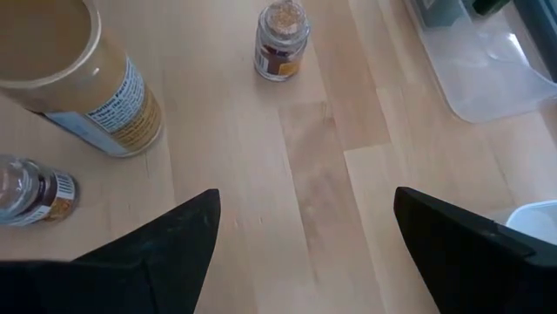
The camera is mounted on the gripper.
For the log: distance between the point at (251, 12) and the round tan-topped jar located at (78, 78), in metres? 0.190m
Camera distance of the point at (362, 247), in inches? 8.7in
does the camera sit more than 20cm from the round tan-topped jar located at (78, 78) No
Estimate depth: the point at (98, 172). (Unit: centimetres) 21.5cm
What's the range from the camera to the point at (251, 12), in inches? 10.7in
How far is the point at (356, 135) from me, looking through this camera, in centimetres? 24.8cm
